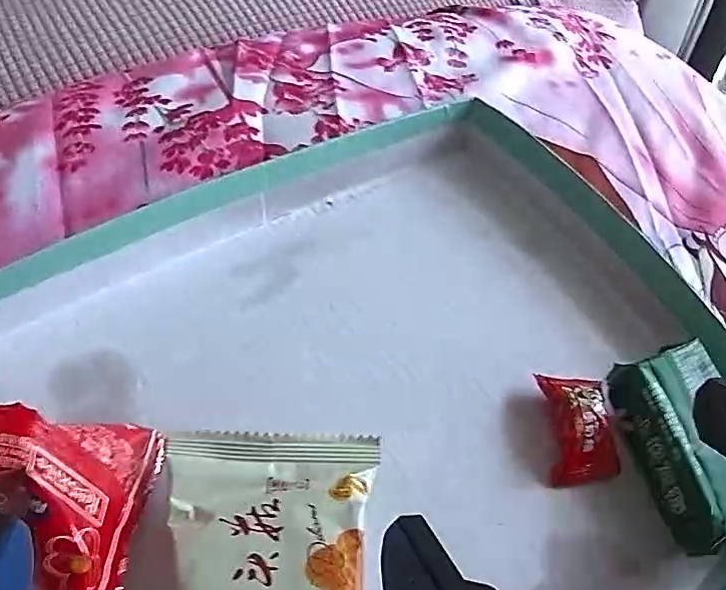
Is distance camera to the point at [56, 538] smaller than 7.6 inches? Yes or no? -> yes
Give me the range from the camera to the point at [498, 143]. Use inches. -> Around 11.6 inches.
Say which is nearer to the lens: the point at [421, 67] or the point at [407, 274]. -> Should be the point at [407, 274].
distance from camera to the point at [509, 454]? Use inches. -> Looks like 8.2 inches.
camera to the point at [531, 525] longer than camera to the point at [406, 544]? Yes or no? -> yes
